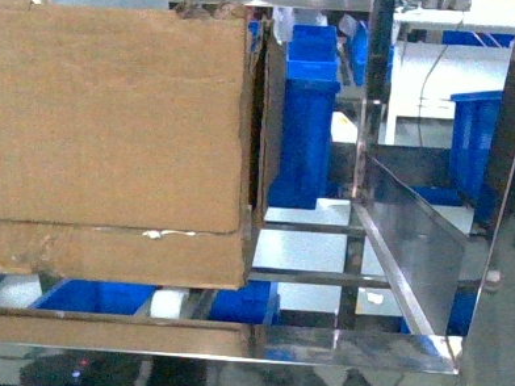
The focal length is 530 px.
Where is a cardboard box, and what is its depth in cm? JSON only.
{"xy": [58, 139], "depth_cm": 35.0}
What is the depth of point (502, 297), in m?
0.300
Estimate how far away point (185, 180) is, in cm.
35.5
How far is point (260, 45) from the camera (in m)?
0.353
